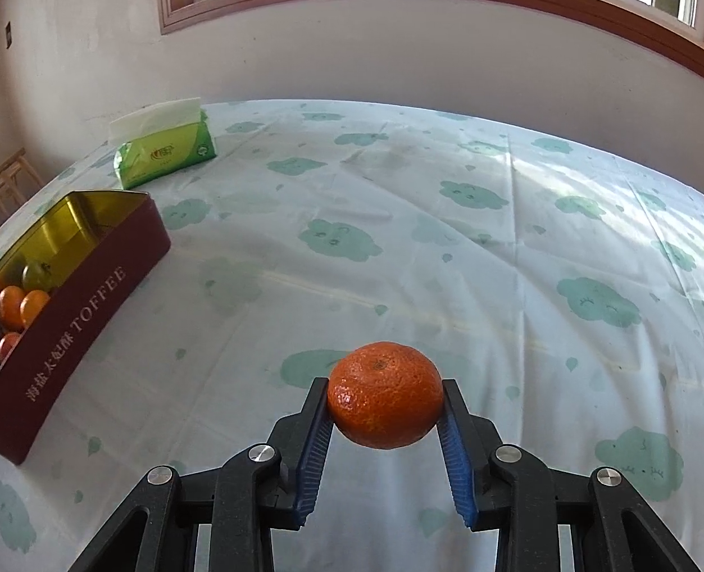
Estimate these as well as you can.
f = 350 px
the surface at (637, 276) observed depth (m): 0.217
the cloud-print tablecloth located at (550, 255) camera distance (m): 0.238
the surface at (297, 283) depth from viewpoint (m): 0.229
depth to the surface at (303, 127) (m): 0.451
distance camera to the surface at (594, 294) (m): 0.205
